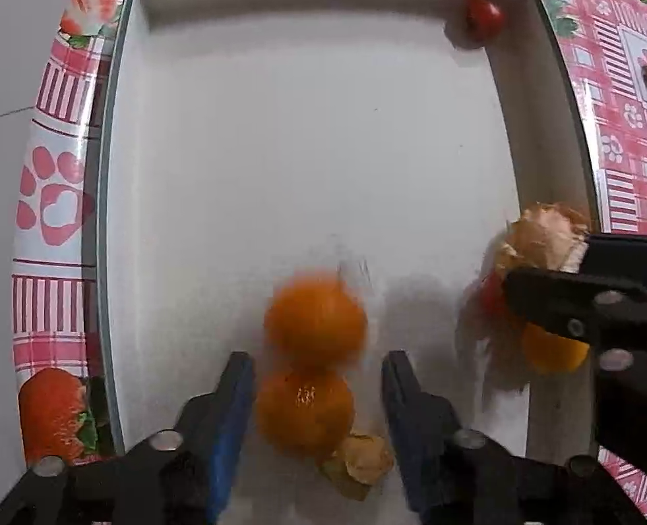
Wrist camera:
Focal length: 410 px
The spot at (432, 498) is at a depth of 6.5 cm.
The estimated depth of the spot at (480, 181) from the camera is 18.2 cm.
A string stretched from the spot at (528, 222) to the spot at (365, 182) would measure 7.5 cm.
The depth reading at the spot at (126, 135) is 16.0 cm.
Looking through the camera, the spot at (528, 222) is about 13.0 cm away.
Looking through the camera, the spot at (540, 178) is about 18.3 cm away.
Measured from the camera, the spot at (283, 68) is 18.0 cm away.
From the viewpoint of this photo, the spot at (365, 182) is 17.8 cm away.
